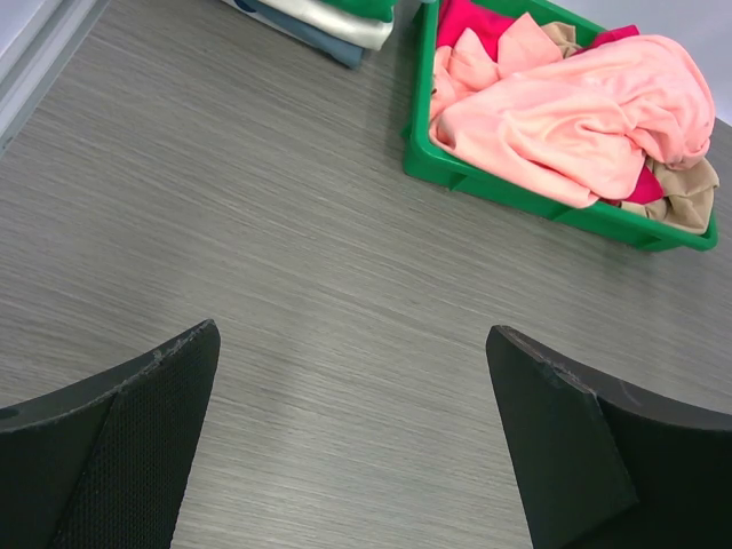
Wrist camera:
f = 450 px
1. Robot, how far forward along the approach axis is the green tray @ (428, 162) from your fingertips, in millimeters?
Estimated 246 millimeters.
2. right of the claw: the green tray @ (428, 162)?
Yep
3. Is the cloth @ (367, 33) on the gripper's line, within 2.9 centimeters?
Nope
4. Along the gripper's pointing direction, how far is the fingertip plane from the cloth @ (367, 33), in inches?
That'd be 14.1 inches.
